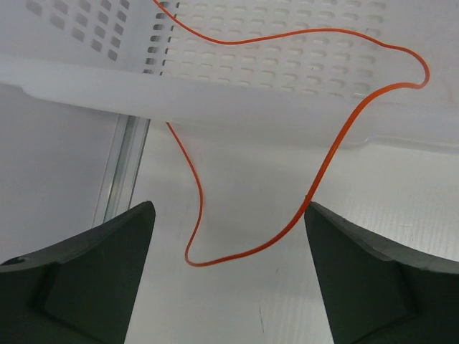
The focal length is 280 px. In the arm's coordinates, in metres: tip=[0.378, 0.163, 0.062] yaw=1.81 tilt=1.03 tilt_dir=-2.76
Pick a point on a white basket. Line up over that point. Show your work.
White basket: pixel (318, 75)
Where the gripper would land: (245, 209)
Offset right in the image ≈ 0.053 m
Offset up in the image ≈ 0.091 m
Image right, in the arm's axes = (cos(yaw), sin(yaw)) = (cos(1.81), sin(1.81)) = (-0.237, 0.972)
Image up, in the arm's axes = (-sin(yaw), cos(yaw)) = (-0.972, -0.237)
Move = offset right * image right + offset up * image up = 0.053 * (-0.237, 0.972) + 0.091 * (-0.972, -0.237) = (-0.101, 0.030) m
Target = tip + move = (0.378, 0.163) + (-0.101, 0.030) = (0.277, 0.193) m
Distance to move = sqrt((-0.101)^2 + 0.030^2) = 0.105 m
Lined up already (within 0.02 m)? 0.105 >= 0.02, so no
